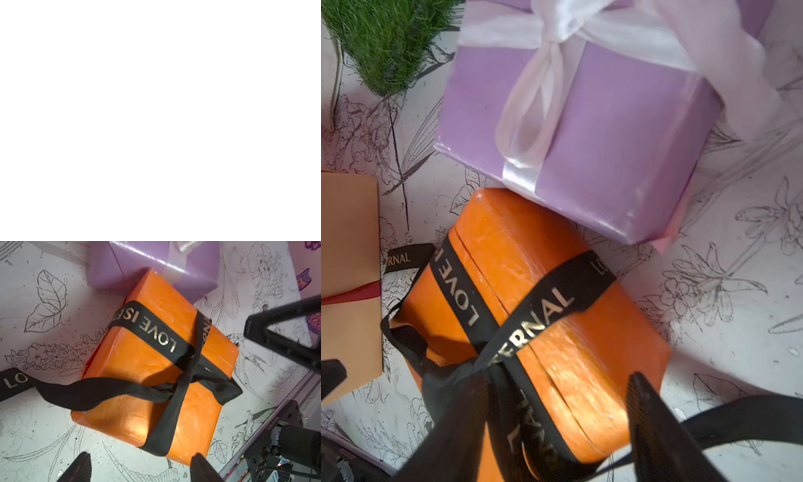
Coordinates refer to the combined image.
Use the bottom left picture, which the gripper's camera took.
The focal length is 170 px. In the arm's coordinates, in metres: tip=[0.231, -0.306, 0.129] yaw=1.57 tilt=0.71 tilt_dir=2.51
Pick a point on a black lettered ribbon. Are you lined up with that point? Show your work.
Black lettered ribbon: at (144, 327)
Spot straight below the gripper: (118, 440)
Gap right in the image ≈ 0.020 m
Gap up in the image ≈ 0.084 m
Image right, in the arm's axes = (cos(yaw), sin(yaw)) = (cos(1.57), sin(1.57)) = (0.001, 1.000)
Image up, in the arm's axes = (-sin(yaw), cos(yaw)) = (-1.000, 0.001)
Move = gap right × image right + gap up × image up = 0.020 × (0.001, 1.000) + 0.084 × (-1.000, 0.001) = (-0.084, 0.020) m
Target = tip + move = (0.231, -0.306) + (-0.084, 0.020) = (0.147, -0.286) m
Distance to move = √((-0.084)² + 0.020²) = 0.086 m
Lined up (within 0.02 m)? 0.086 ≥ 0.02, so no
